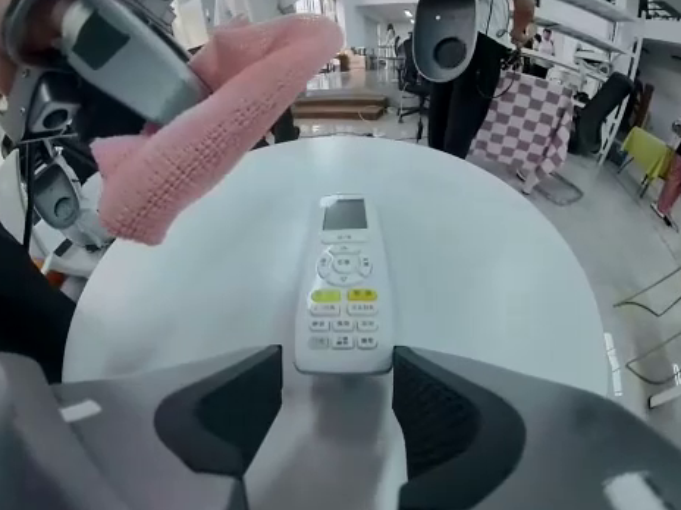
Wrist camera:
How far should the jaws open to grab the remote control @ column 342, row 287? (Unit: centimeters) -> Approx. 5.3 cm.
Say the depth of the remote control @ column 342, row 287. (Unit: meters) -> Approx. 0.129 m.
